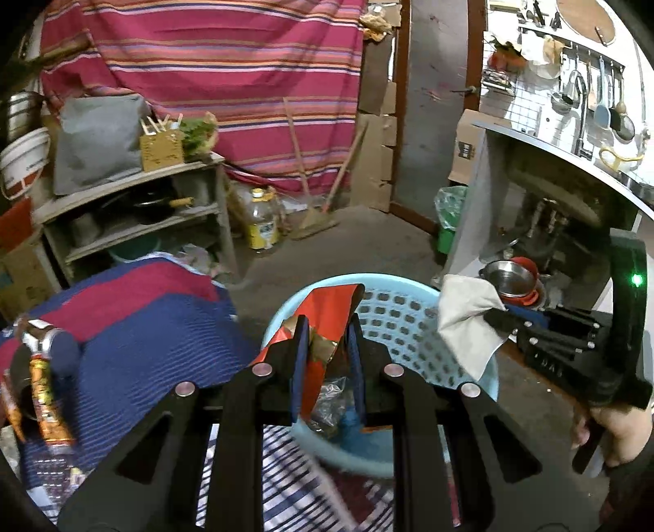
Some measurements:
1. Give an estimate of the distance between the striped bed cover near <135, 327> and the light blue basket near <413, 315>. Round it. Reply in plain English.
Best guess: 0.37 metres.
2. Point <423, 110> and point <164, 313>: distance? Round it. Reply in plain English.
Somewhere around 1.61 metres.
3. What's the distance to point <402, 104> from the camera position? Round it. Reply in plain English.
Point <402, 104> sits about 1.35 metres away.
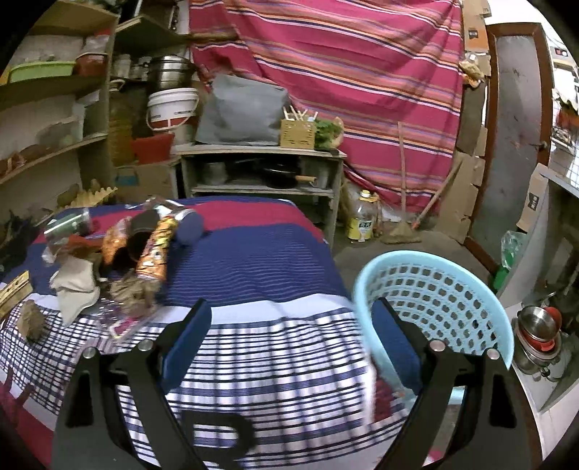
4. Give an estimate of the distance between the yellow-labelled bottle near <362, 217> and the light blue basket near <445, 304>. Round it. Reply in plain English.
Best guess: 0.97 metres.
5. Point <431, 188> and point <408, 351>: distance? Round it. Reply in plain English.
Somewhere around 1.72 metres.
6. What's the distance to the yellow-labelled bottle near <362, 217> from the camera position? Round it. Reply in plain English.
The yellow-labelled bottle near <362, 217> sits about 1.24 metres away.
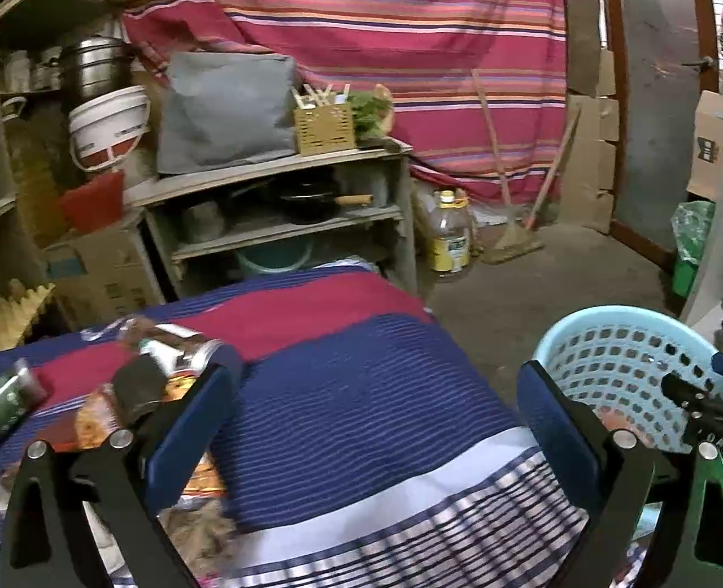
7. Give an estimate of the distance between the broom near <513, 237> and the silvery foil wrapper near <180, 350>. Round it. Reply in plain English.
Best guess: 1.43 metres.
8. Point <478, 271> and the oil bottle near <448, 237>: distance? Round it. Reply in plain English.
Somewhere around 0.21 metres.
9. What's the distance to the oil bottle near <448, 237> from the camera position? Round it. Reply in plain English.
The oil bottle near <448, 237> sits about 1.23 metres away.
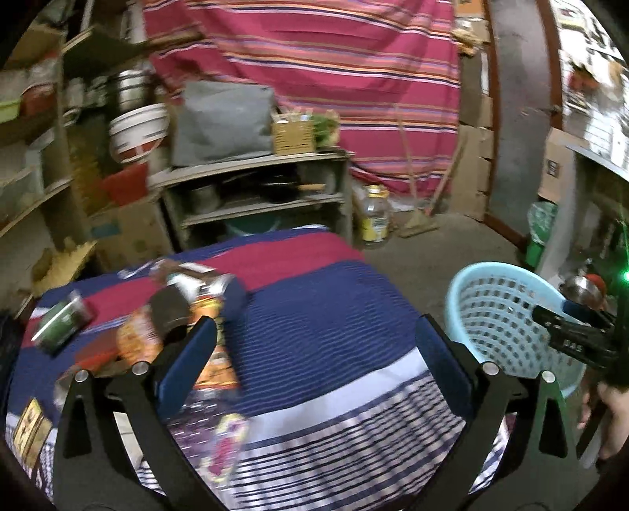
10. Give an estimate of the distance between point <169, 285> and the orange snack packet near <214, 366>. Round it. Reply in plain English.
Best guess: 0.13 metres.
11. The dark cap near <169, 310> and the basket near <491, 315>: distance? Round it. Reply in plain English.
Somewhere around 0.50 metres.
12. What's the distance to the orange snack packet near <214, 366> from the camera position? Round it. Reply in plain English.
The orange snack packet near <214, 366> sits about 0.19 metres away.
